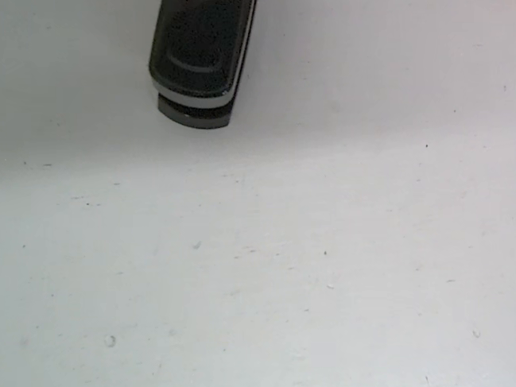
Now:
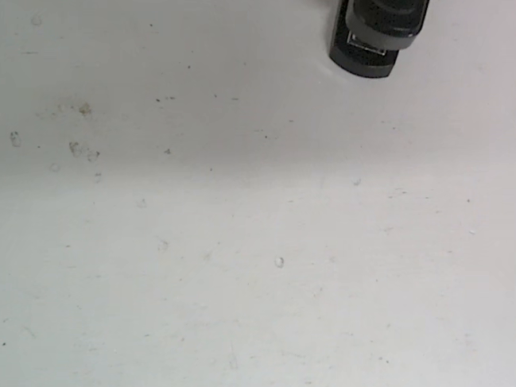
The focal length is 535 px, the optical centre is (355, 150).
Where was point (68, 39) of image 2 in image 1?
out of view
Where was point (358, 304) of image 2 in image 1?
[204, 378]
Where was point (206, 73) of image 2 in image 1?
[11, 138]
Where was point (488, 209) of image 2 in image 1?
[348, 260]
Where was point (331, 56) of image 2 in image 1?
[160, 107]
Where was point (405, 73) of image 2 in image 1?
[248, 119]
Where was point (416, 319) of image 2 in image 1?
[270, 386]
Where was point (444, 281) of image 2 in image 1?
[301, 343]
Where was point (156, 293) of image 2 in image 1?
out of view
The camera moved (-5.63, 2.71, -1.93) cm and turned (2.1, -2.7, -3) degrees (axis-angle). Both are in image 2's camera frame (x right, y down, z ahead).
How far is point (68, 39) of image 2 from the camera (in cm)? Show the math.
Same point in image 1: out of view, so can't triangulate
Depth by eye ~ 21.7 cm
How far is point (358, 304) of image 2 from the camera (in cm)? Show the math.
Same point in image 1: (204, 378)
Lens distortion: small, but non-square pixels can throw off triangulation
Depth by eye ~ 23.1 cm
